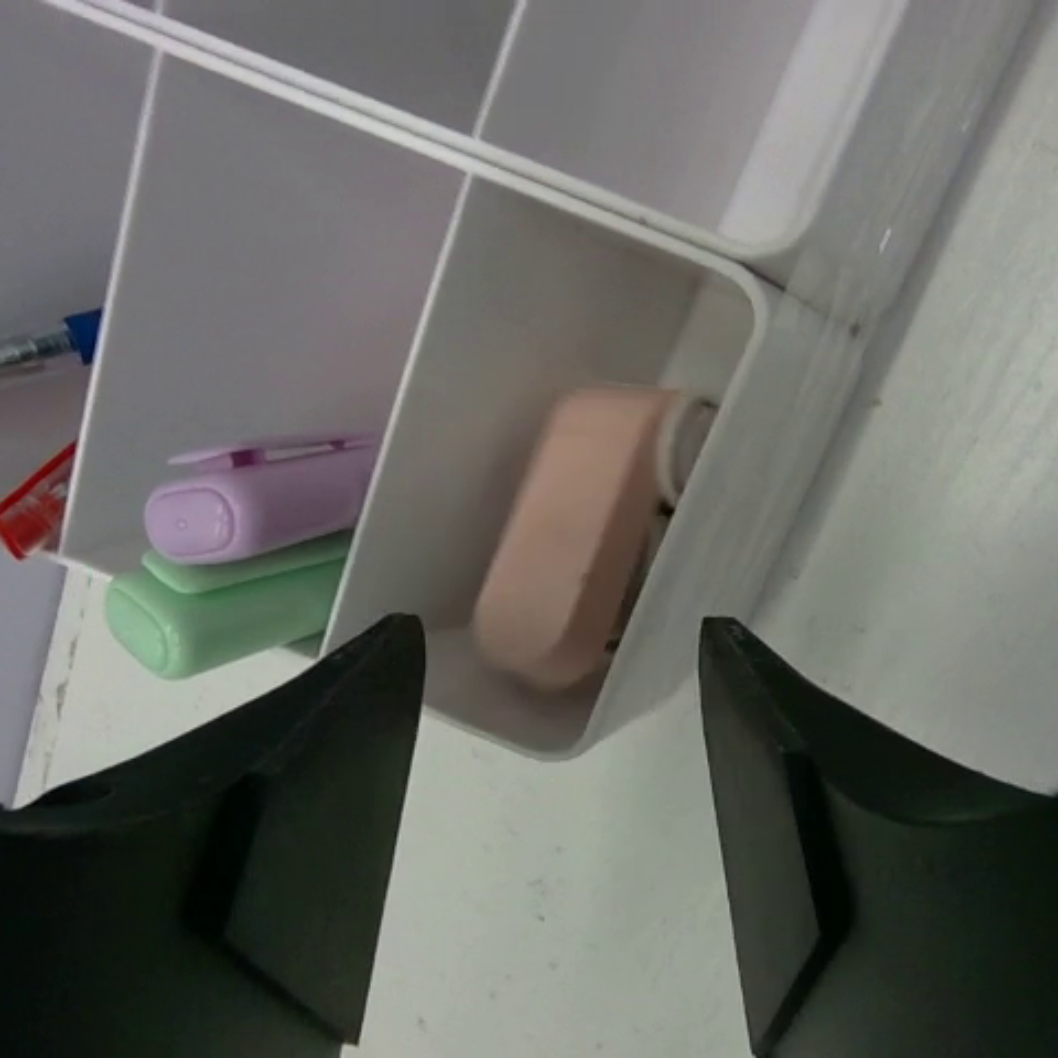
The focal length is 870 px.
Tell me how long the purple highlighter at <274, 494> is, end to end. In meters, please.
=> About 0.037 m
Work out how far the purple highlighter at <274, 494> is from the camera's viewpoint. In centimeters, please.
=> About 13.6 cm
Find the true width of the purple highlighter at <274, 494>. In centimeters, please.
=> About 1.8 cm
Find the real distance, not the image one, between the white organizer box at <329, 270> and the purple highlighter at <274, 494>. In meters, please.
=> About 0.067 m
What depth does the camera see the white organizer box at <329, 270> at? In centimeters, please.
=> About 18.1 cm
